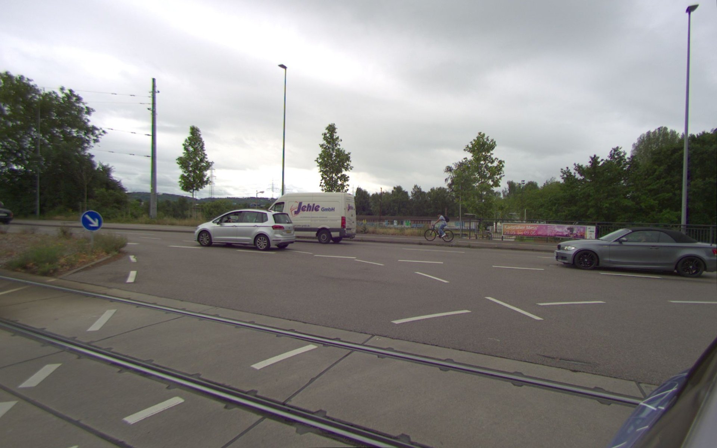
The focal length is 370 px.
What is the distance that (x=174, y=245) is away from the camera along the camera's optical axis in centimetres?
1466

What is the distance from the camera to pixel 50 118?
125 ft

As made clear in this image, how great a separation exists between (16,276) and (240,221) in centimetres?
749

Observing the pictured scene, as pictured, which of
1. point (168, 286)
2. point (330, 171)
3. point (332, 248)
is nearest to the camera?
point (168, 286)

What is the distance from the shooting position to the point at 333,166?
89.4 ft

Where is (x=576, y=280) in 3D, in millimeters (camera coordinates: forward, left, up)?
(8974, -5403, -1422)

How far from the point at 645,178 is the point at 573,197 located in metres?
9.04

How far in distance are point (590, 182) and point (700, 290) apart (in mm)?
39418

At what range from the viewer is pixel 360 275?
876 cm

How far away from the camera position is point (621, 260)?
11351mm

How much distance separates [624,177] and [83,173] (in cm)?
6038

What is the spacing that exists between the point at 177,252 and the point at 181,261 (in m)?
2.05

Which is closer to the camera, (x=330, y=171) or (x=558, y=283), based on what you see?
(x=558, y=283)

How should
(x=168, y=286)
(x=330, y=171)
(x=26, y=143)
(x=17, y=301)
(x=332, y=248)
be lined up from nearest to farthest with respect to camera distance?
(x=17, y=301) < (x=168, y=286) < (x=332, y=248) < (x=330, y=171) < (x=26, y=143)

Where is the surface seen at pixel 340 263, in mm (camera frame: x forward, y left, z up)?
(11039, 410, -1237)

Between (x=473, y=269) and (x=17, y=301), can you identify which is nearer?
(x=17, y=301)

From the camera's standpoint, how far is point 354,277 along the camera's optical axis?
8.54 metres

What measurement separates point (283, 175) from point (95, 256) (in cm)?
1937

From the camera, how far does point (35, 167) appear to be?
34528 mm

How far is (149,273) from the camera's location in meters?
8.37

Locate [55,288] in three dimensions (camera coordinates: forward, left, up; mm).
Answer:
(6594, 5309, -1167)

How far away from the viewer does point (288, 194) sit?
65.6ft

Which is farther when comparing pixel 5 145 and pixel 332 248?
pixel 5 145
